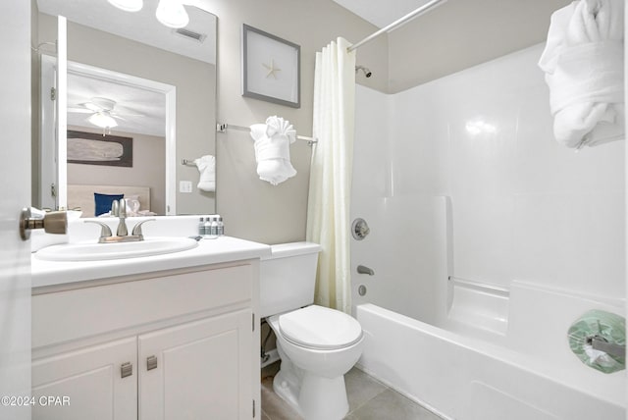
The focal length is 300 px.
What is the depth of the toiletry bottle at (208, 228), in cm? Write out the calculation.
Edges: (207, 216), (207, 238)
Real size ≈ 11.1 cm
Size in the image = 238 - 216 = 22 px
Distance = focal length * real size / size in the image = 300 * 11.1 / 22 = 151.4 cm
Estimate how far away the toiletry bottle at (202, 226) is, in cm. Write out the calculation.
Edges: (202, 216), (202, 236)
Real size ≈ 10.3 cm
Size in the image = 236 - 216 = 20 px
Distance = focal length * real size / size in the image = 300 * 10.3 / 20 = 154.5 cm
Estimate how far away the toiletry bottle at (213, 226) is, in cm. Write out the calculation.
Edges: (214, 216), (214, 237)
Real size ≈ 10.6 cm
Size in the image = 237 - 216 = 21 px
Distance = focal length * real size / size in the image = 300 * 10.6 / 21 = 151.4 cm
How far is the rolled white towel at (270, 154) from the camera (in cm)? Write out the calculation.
Edges: (269, 116), (280, 183)
Real size ≈ 37.9 cm
Size in the image = sqrt((280 - 269)^2 + (183 - 116)^2) = 68 px
Distance = focal length * real size / size in the image = 300 * 37.9 / 68 = 167.2 cm
